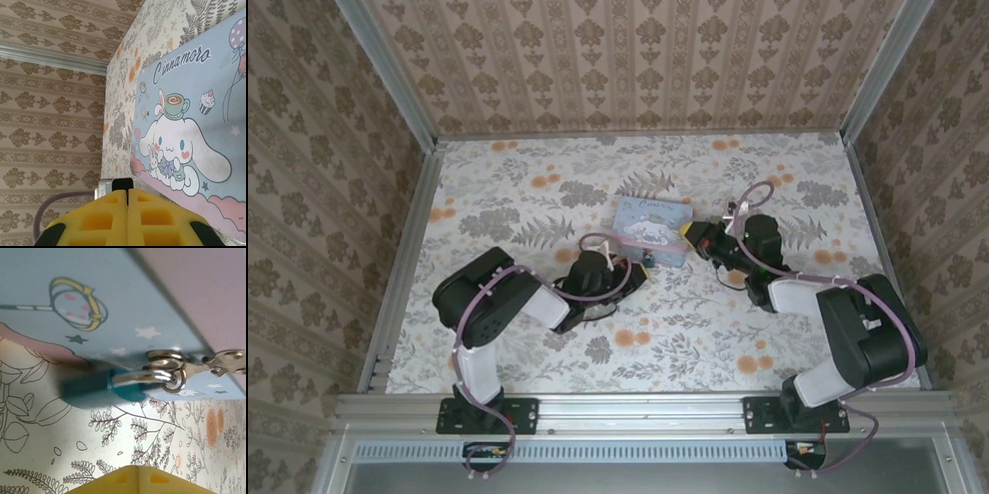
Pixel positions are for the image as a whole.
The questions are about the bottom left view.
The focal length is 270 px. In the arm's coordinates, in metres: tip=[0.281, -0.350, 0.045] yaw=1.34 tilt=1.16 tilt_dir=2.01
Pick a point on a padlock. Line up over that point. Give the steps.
Padlock: at (91, 388)
Going straight down, the gripper lands at: (76, 472)
Error right in the image ≈ -0.009 m (measured parallel to the ground, though from here the point appears right of the landing spot)
Error up in the image ≈ 0.032 m
Image right, in the arm's axes = (cos(yaw), sin(yaw)) = (cos(1.34), sin(1.34)) = (0.229, 0.973)
Image up, in the arm's axes = (-sin(yaw), cos(yaw)) = (-0.973, 0.229)
Move = error right × image right + error up × image up = -0.009 × (0.229, 0.973) + 0.032 × (-0.973, 0.229) = (-0.033, -0.001) m
Goal = tip + move = (0.281, -0.350) + (-0.033, -0.001) = (0.248, -0.351) m
Length of the move = √((-0.033)² + (-0.001)²) = 0.033 m
Already lined up (within 0.02 m)? 0.033 ≥ 0.02, so no
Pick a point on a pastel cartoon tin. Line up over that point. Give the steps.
Pastel cartoon tin: at (199, 277)
Going straight down, the gripper lands at: (76, 472)
Error right in the image ≈ -0.037 m (measured parallel to the ground, though from here the point appears right of the landing spot)
Error up in the image ≈ 0.047 m
Image right, in the arm's axes = (cos(yaw), sin(yaw)) = (cos(1.34), sin(1.34)) = (0.229, 0.973)
Image up, in the arm's axes = (-sin(yaw), cos(yaw)) = (-0.973, 0.229)
Move = error right × image right + error up × image up = -0.037 × (0.229, 0.973) + 0.047 × (-0.973, 0.229) = (-0.054, -0.025) m
Goal = tip + move = (0.281, -0.350) + (-0.054, -0.025) = (0.227, -0.375) m
Length of the move = √((-0.054)² + (-0.025)²) = 0.060 m
Already lined up (within 0.02 m)? 0.060 ≥ 0.02, so no
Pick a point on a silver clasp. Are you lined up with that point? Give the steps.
Silver clasp: at (234, 361)
Going straight down, the gripper lands at: (76, 472)
Error right in the image ≈ 0.010 m
Error up in the image ≈ 0.039 m
Image right, in the arm's axes = (cos(yaw), sin(yaw)) = (cos(1.34), sin(1.34)) = (0.229, 0.973)
Image up, in the arm's axes = (-sin(yaw), cos(yaw)) = (-0.973, 0.229)
Move = error right × image right + error up × image up = 0.010 × (0.229, 0.973) + 0.039 × (-0.973, 0.229) = (-0.036, 0.019) m
Goal = tip + move = (0.281, -0.350) + (-0.036, 0.019) = (0.245, -0.331) m
Length of the move = √((-0.036)² + 0.019²) = 0.041 m
Lined up (within 0.02 m)? 0.041 ≥ 0.02, so no
